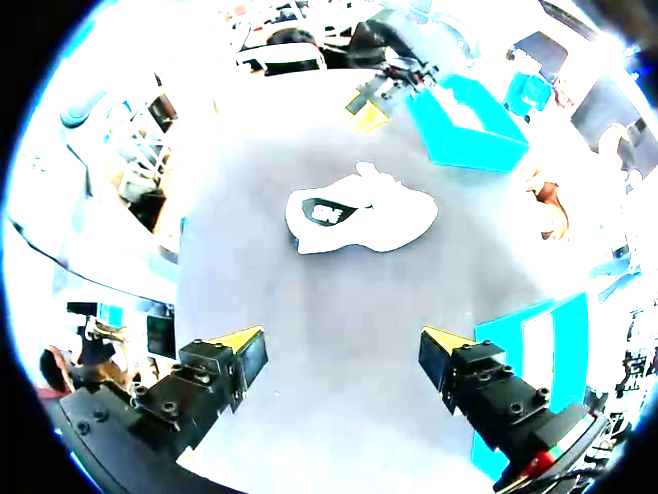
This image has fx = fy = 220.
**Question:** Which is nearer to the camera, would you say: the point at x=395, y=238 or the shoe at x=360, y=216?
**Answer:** shoe at x=360, y=216

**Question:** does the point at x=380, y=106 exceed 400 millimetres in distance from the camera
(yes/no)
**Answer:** no

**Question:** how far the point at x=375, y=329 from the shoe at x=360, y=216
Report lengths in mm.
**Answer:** 202

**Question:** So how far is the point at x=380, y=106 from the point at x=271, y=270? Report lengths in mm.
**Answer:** 337

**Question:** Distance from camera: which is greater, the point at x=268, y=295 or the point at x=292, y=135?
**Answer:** point at x=292, y=135

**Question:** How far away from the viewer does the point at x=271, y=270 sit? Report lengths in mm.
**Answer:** 404

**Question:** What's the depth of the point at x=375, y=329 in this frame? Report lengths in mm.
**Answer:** 372

